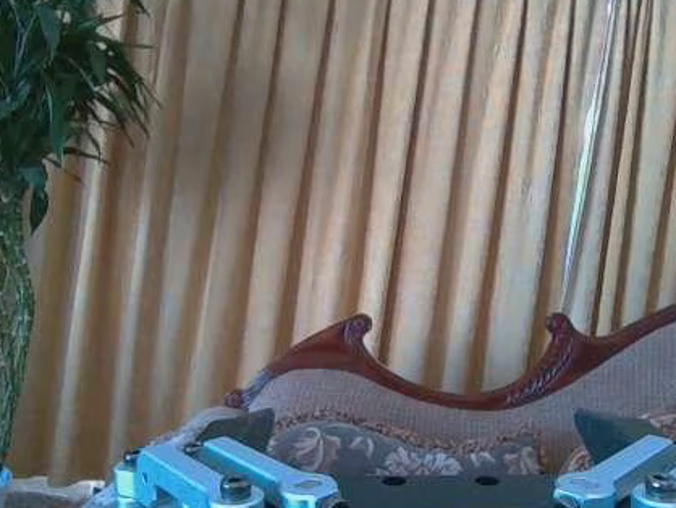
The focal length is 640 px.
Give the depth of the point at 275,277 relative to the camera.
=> 238.5 cm
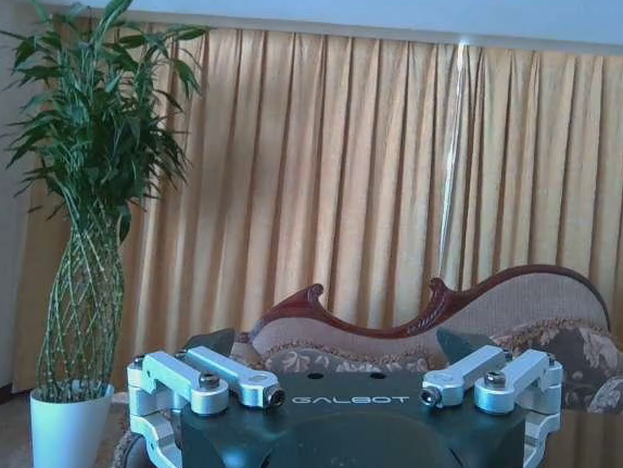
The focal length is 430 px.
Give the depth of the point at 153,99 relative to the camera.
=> 204.2 cm
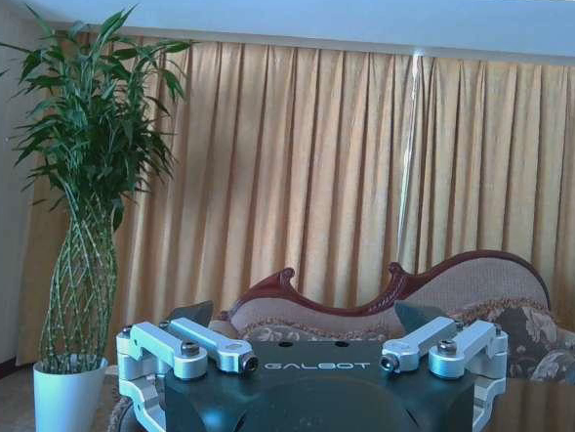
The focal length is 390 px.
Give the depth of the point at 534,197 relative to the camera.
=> 257.9 cm
